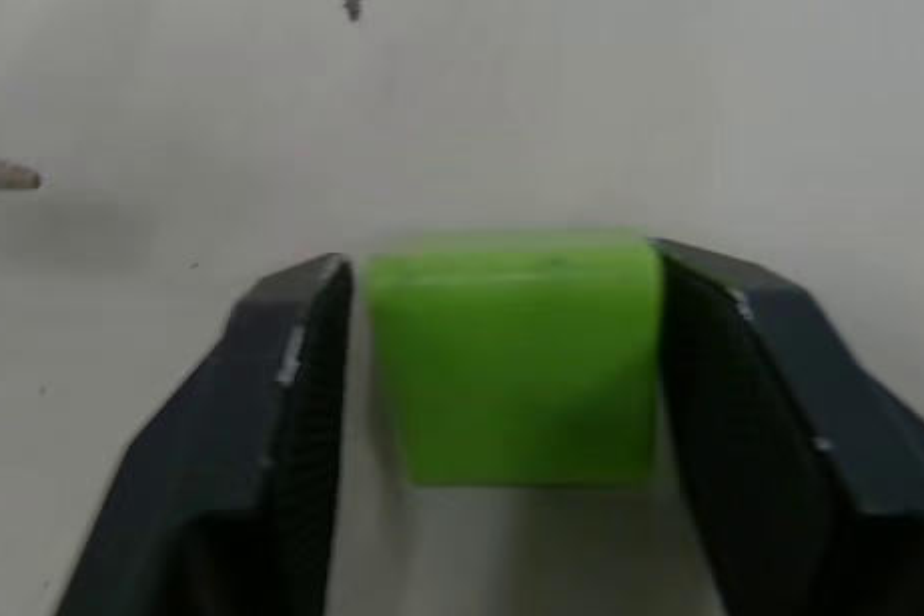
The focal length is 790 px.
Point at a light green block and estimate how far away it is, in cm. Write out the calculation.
Position in the image: (518, 350)
Endpoints: (377, 360), (658, 360)
Size in pixels = 658 - 377 = 281 px
True size ≈ 3.0 cm
Distance = focal length · true size / size in pixels = 790 · 3.0 / 281 = 8.4 cm
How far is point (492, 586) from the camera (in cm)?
9.0
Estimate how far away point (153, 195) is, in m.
0.12
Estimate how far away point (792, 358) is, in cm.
6.5
